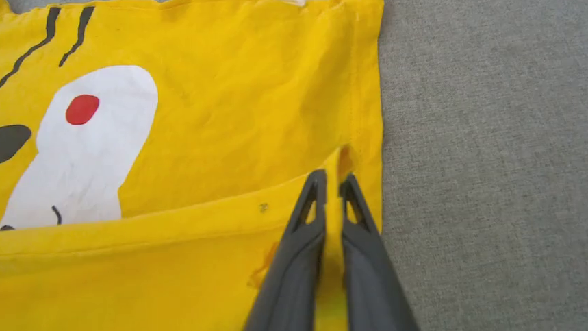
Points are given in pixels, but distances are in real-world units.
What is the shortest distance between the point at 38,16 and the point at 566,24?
1.253ft

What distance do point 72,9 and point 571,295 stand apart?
368 millimetres

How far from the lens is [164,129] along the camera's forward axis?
210 mm

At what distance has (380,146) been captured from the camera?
0.18 m

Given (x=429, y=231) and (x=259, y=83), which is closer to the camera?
(x=429, y=231)

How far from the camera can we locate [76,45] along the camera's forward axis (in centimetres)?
25.2

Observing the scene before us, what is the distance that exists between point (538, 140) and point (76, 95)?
0.28 m

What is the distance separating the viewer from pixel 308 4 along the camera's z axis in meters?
0.22

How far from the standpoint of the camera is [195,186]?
0.632ft

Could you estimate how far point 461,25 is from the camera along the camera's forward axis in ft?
0.65

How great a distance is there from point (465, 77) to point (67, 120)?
250 mm

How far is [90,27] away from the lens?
0.25m

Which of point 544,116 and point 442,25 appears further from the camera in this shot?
point 442,25

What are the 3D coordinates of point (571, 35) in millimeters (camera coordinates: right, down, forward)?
(173, -81, 184)

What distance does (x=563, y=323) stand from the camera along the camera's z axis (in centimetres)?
14.5

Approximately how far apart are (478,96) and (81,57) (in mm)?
267

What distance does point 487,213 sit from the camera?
161mm

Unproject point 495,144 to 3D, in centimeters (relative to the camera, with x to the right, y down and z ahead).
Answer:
(10.8, -1.1, 17.0)

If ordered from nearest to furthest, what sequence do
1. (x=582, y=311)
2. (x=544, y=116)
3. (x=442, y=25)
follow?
1. (x=582, y=311)
2. (x=544, y=116)
3. (x=442, y=25)

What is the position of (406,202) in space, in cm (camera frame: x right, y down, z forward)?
(5.8, 1.9, 17.0)

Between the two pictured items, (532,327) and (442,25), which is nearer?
(532,327)

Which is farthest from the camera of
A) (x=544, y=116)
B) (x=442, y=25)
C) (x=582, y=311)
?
(x=442, y=25)

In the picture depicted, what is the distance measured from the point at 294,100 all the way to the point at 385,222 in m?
0.08
